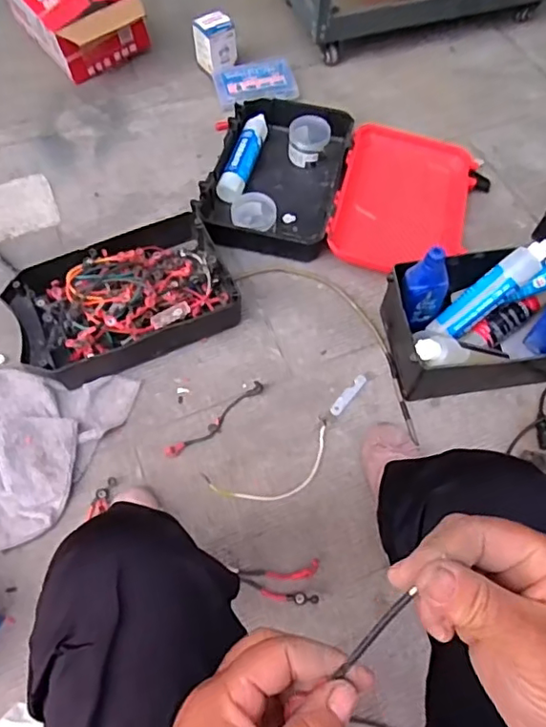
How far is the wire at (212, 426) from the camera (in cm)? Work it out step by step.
Edges: (170, 457), (264, 386)
Actual span ≈ 19.1 cm
Span in pixels = √((264 − 170)² + (457 − 386)²) = 118 px
Focal length ≈ 570 px
Depth = focal length × actual span / span in pixels = 570 × 19.1 / 118 = 92.3 cm
